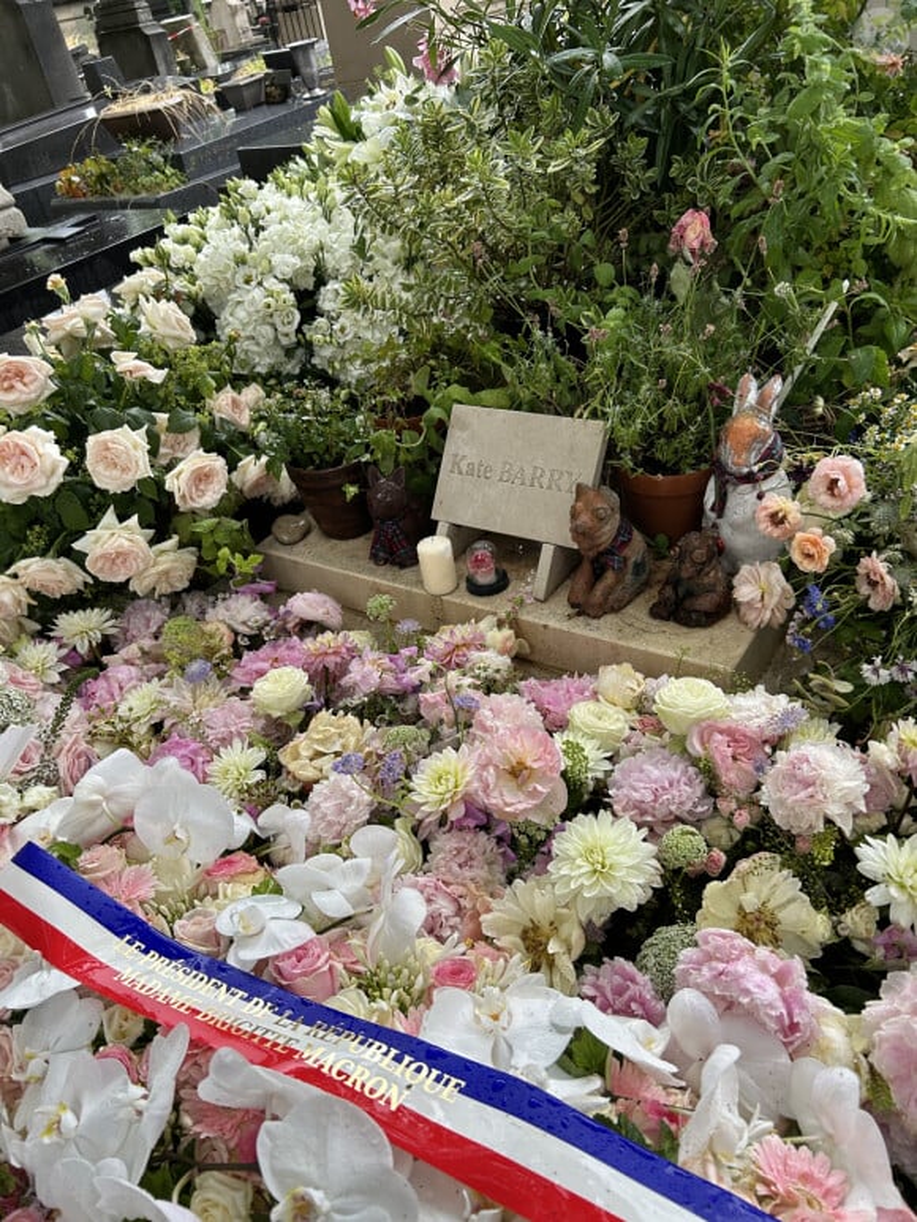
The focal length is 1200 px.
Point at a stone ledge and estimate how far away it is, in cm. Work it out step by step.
Pixel: (535, 618)
Endpoints: (264, 557), (767, 661)
Size in the image = √((767 − 264)² + (661 − 557)²) = 514 px
Real size ≈ 64.2 cm
Distance from the camera = focal length × real size ÷ size in the image = 1200 × 64.2 ÷ 514 = 149.9 cm
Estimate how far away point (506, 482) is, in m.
1.538
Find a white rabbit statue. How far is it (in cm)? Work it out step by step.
Pixel: (747, 475)
Endpoints: (735, 571), (750, 373)
Size in the image = √((750 − 735)² + (571 − 373)²) = 199 px
Real size ≈ 22.6 cm
Distance from the camera = focal length × real size ÷ size in the image = 1200 × 22.6 ÷ 199 = 136.3 cm
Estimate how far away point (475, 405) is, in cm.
157.8
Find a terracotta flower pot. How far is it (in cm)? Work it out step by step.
Pixel: (664, 501)
Endpoints: (622, 500), (702, 503)
Size in the image = √((702 − 622)² + (503 − 500)²) = 80 px
Real size ≈ 10.1 cm
Distance from the camera = focal length × real size ÷ size in the image = 1200 × 10.1 ÷ 80 = 151.5 cm
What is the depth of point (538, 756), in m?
1.128
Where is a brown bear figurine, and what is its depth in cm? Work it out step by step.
Pixel: (604, 554)
Endpoints: (598, 489), (611, 611)
Size in the image = √((611 − 598)² + (611 − 489)²) = 123 px
Real size ≈ 14.9 cm
Distance from the camera = focal length × real size ÷ size in the image = 1200 × 14.9 ÷ 123 = 145.4 cm
